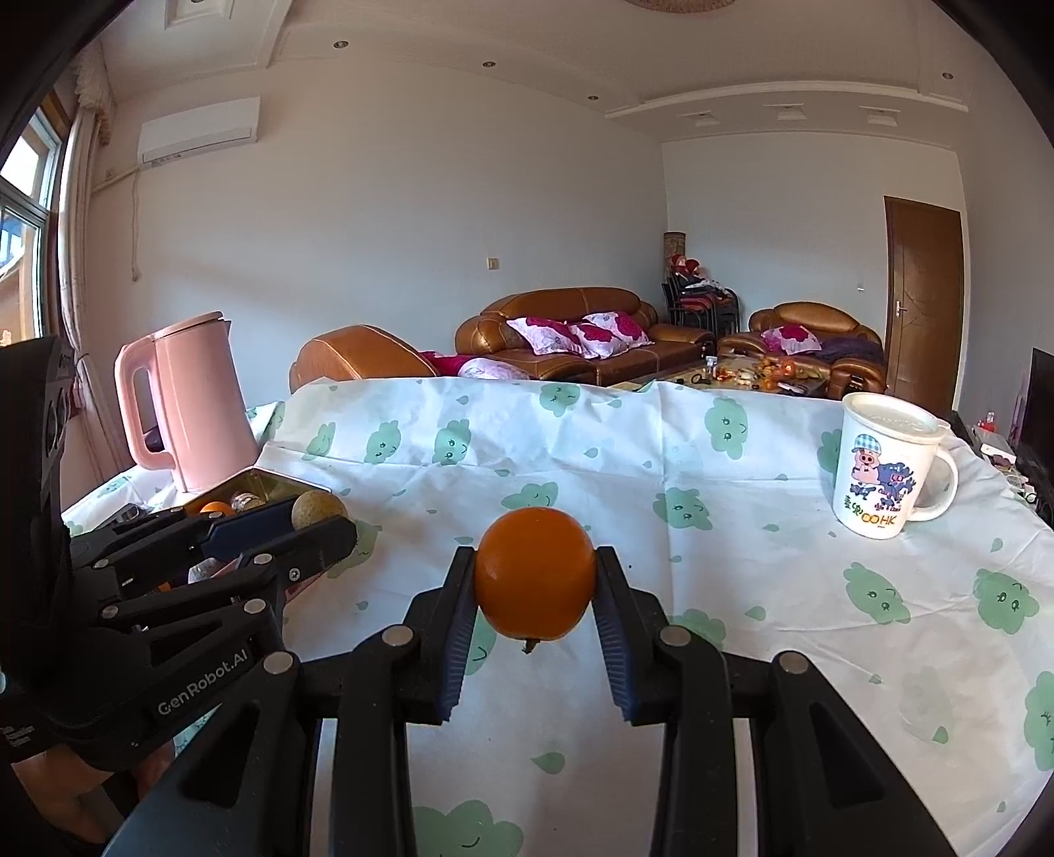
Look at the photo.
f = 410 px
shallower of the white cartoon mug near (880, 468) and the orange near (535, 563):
The orange
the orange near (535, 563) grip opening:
3.5cm
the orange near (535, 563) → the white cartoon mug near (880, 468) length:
27.7cm
